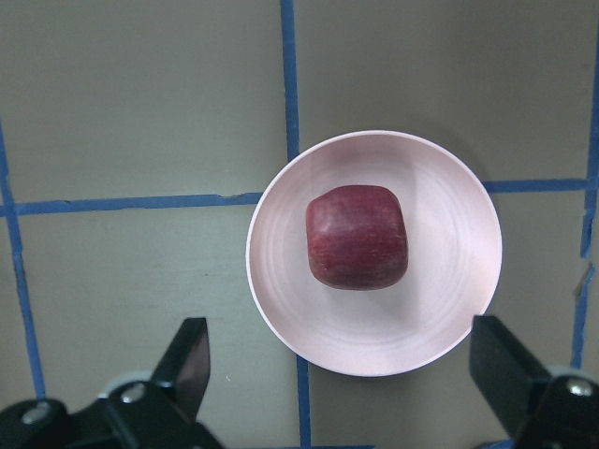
Q1. left or right: the plate at 387,331 position relative to gripper in the image?
A1. Right

Q2. Looking at this shot, is the apple at 354,222 on the right side of the fingertips?
A2. Yes

Q3. Can you tell me whether the gripper should move up or down in the image to get away from the apple at 354,222?
A3. Down

Q4. For the apple at 354,222 to reach the plate at 387,331, which vertical direction in the image does it need to move?
A4. Down

